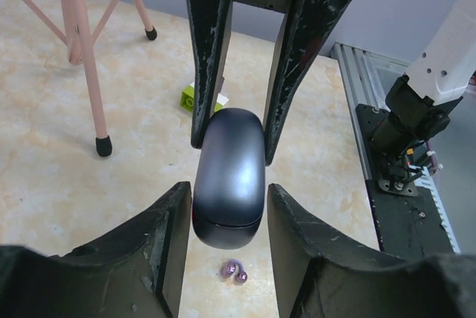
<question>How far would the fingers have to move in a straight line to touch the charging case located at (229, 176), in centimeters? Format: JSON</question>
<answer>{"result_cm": 3.3}</answer>
